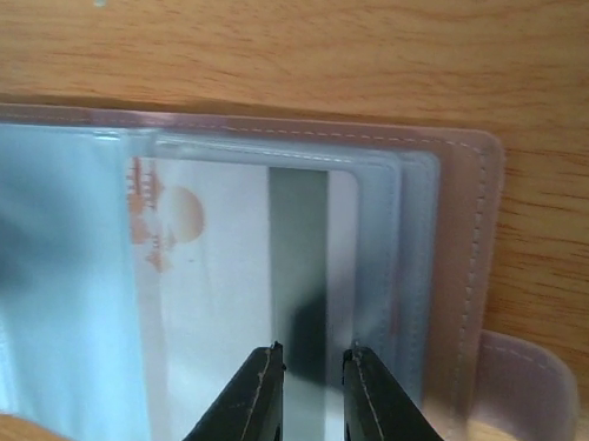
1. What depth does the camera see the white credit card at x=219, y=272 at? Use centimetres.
Approx. 10.4 cm.
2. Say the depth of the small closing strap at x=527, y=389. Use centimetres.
Approx. 9.2 cm.
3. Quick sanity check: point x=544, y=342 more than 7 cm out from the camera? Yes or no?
Yes.
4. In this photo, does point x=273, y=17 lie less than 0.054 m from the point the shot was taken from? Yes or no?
No.
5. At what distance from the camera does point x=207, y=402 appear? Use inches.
Approx. 4.5 in.
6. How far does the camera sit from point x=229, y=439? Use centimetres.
Approx. 6.1 cm.
